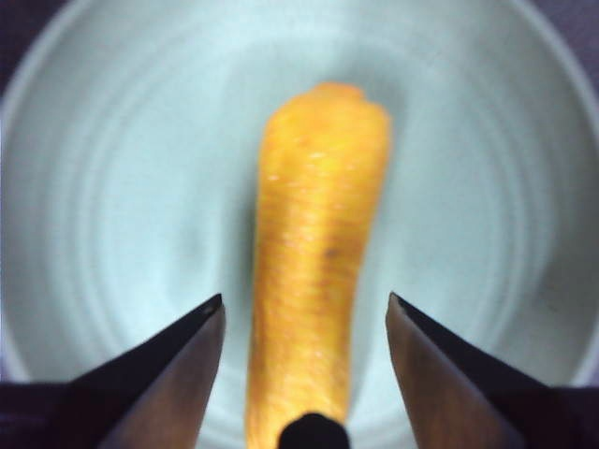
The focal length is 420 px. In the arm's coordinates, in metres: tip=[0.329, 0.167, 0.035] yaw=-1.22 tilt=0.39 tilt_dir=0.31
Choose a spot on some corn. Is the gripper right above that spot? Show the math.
Corn: at (313, 271)
Spot straight below the gripper: (306, 304)
Error right in the picture ≈ 0.001 m
Error up in the picture ≈ 0.012 m
Picture right, in the arm's axes = (cos(yaw), sin(yaw)) = (cos(-1.22), sin(-1.22)) = (0.344, -0.939)
Picture up, in the arm's axes = (-sin(yaw), cos(yaw)) = (0.939, 0.344)
Move = error right · picture right + error up · picture up = 0.001 · (0.344, -0.939) + 0.012 · (0.939, 0.344) = (0.012, 0.003) m
New position = tip + move = (0.329, 0.167) + (0.012, 0.003) = (0.341, 0.170) m
Distance to move = √(0.012² + 0.003²) = 0.012 m
Lined up (within 0.02 m)? 0.012 < 0.02, so yes
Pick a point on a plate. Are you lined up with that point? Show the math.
Plate: at (112, 187)
Spot straight below the gripper: (306, 304)
Error right in the picture ≈ -0.068 m
Error up in the picture ≈ 0.039 m
Picture right, in the arm's axes = (cos(yaw), sin(yaw)) = (cos(-1.22), sin(-1.22)) = (0.344, -0.939)
Picture up, in the arm's axes = (-sin(yaw), cos(yaw)) = (0.939, 0.344)
Move = error right · picture right + error up · picture up = -0.068 · (0.344, -0.939) + 0.039 · (0.939, 0.344) = (0.013, 0.077) m
New position = tip + move = (0.329, 0.167) + (0.013, 0.077) = (0.342, 0.244) m
Distance to move = √(0.013² + 0.077²) = 0.078 m
Lined up (within 0.02 m)? 0.078 ≥ 0.02, so no
